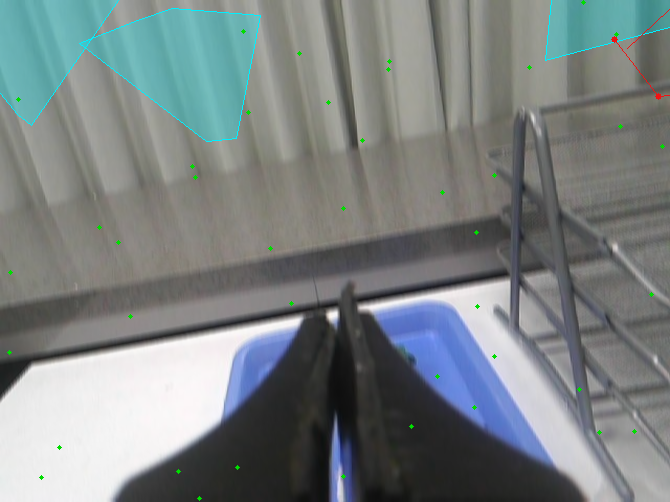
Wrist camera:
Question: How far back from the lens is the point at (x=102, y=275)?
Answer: 74.4 centimetres

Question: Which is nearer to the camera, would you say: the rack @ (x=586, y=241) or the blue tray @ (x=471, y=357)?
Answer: the rack

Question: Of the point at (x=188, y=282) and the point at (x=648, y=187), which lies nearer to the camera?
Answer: the point at (x=648, y=187)

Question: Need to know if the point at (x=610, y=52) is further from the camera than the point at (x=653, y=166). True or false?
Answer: true

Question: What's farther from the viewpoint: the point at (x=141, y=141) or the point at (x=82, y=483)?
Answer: the point at (x=141, y=141)

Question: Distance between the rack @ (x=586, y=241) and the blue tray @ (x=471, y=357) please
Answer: 19.7 centimetres

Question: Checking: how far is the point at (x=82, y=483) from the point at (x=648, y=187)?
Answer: 62.4 centimetres

